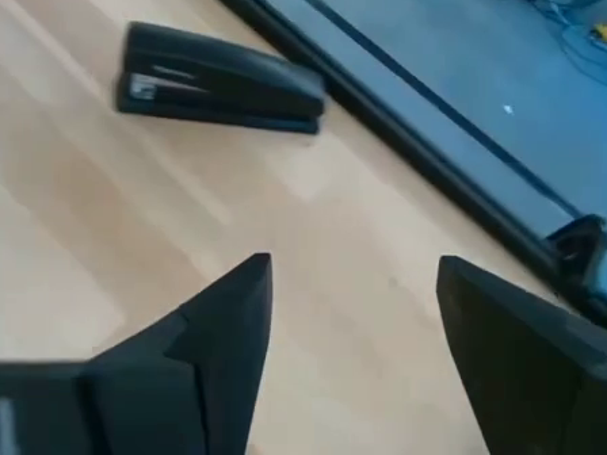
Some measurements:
How far past the fingertips, in the pointing direction, is the stapler at (220,88)? Measure in meters. Answer in a sentence.
The gripper's remaining advance to be level with the stapler at (220,88) is 0.225 meters.
lateral/vertical alignment correction for the stapler at (220,88)
Measure in meters. Answer in a sentence.
Pointing the fingers straight at the stapler at (220,88) calls for a shift of 0.073 meters left and 0.026 meters up.
